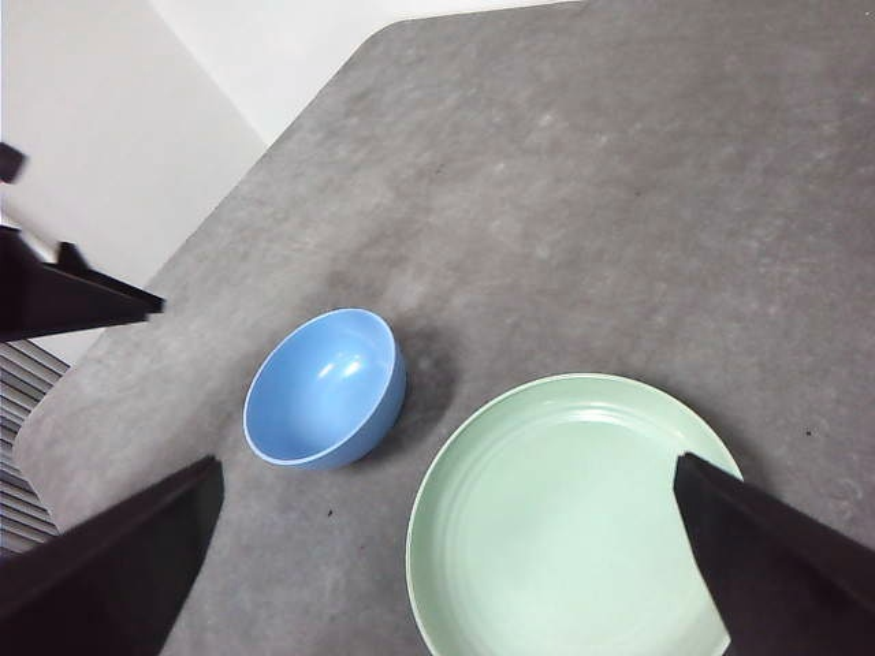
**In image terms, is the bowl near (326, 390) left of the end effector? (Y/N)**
Y.

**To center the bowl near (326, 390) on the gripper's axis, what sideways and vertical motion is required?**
Left by 104mm, down by 167mm.

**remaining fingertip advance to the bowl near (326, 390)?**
Approx. 363mm.

